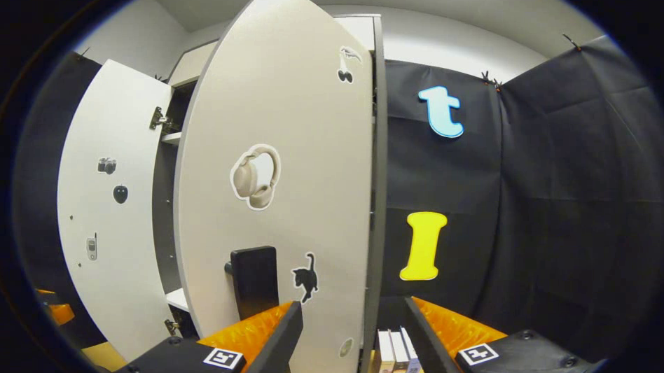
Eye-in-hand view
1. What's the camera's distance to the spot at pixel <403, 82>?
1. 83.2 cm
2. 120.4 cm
1
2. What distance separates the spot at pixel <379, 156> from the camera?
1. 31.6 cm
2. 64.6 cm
1
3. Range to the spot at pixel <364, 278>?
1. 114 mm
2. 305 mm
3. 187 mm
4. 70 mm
2
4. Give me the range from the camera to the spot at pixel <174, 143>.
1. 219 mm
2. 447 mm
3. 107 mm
2
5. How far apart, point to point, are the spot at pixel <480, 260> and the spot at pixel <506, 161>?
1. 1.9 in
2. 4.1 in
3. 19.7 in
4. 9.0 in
3
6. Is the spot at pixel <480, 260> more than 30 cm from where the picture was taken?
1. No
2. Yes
2
